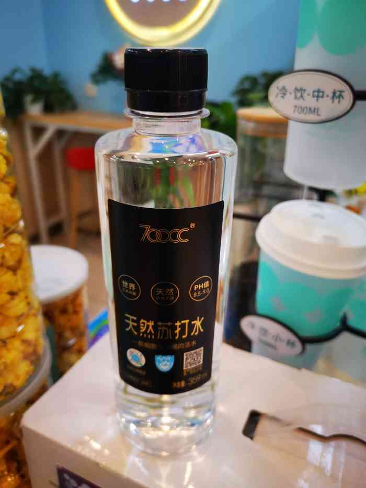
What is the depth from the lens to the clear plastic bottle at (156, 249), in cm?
18.0
